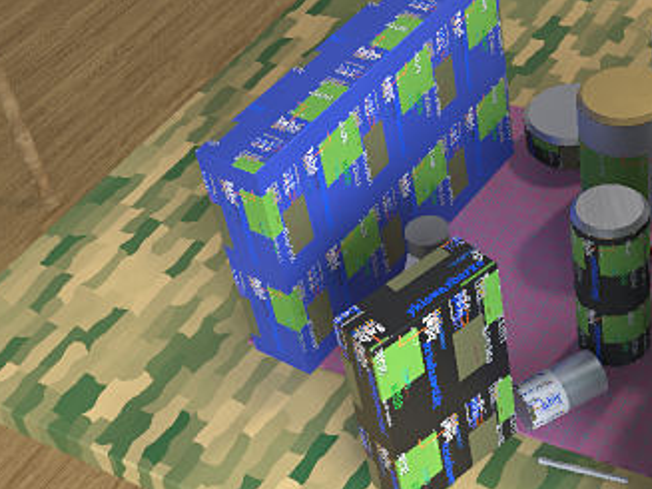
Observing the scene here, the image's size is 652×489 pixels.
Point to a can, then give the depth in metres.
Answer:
(613,274), 0.852 metres

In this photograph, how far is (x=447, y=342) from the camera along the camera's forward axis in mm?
792

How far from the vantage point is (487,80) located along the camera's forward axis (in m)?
1.035

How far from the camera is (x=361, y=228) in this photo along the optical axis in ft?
3.141

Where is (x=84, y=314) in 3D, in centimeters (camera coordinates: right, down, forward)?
(-19.0, 5.5, 106.2)

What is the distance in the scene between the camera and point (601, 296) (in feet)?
2.850

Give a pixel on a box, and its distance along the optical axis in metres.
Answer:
[361,152], 0.925 metres

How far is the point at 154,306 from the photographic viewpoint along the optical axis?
105.5 centimetres

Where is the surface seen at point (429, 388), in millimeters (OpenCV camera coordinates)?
(64, 89, 803)

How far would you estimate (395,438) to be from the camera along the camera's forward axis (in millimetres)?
805

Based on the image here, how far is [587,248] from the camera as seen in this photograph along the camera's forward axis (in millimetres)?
846

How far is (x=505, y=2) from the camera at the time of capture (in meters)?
1.292
